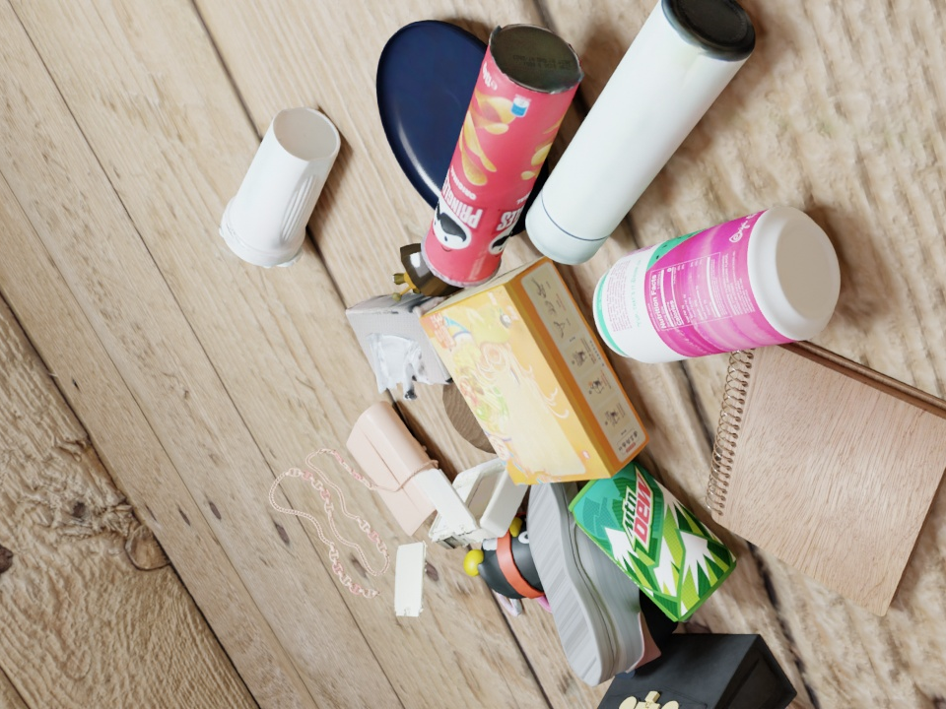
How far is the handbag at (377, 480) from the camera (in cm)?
112.0
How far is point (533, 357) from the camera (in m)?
0.800
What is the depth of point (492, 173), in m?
0.668
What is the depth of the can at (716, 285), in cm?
64.0
